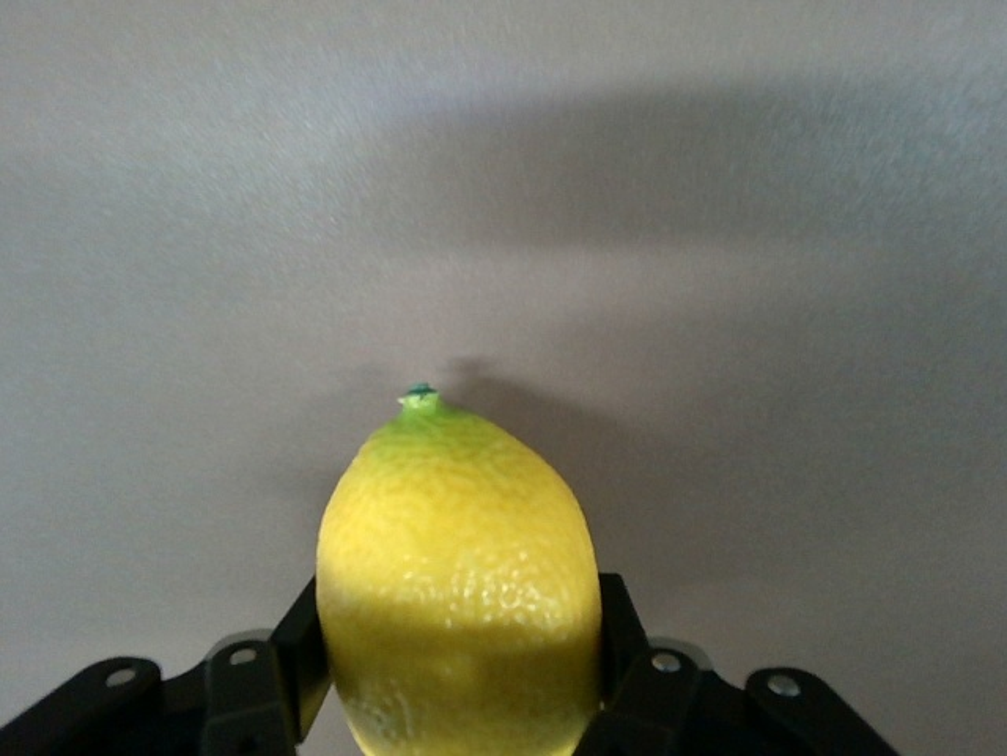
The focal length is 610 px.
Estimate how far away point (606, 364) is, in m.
0.155
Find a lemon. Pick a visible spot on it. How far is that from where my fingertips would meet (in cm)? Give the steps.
Where the fingertips would meet: at (470, 615), depth ≈ 16.4 cm
Lemon: at (460, 602), depth ≈ 11.4 cm
Ahead = object depth - fingertip depth = 11.4 - 16.4 = -5.0 cm
Right of the fingertips ≈ 0.1 cm
Down from the fingertips ≈ -2.2 cm
Distance = √(ahead² + right² + down²) = √((-5.0)² + 0.1² + (-2.2)²) = 5.5 cm
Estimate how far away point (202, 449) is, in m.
0.169
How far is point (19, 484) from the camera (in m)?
0.175
